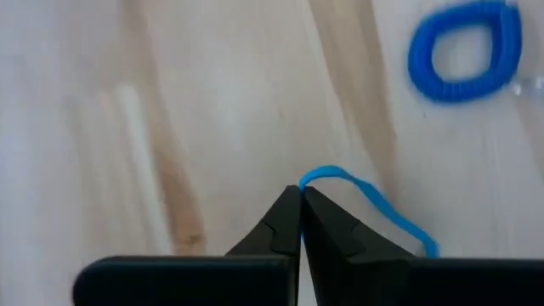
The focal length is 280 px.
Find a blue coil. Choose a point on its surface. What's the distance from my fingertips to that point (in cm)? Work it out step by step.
Where the fingertips would meet: at (299, 203), depth ≈ 11.0 cm
Blue coil: at (491, 14), depth ≈ 12.6 cm
Forward = object depth − fingertip depth = 12.6 − 11.0 = 1.6 cm
Right of the fingertips ≈ 9.1 cm
Down from the fingertips ≈ -8.4 cm
Straight-line distance = √(forward² + right² + down²) = √(1.6² + 9.1² + (-8.4)²) = 12.5 cm
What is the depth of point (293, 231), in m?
0.07
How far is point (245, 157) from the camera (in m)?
0.13
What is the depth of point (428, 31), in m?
0.13
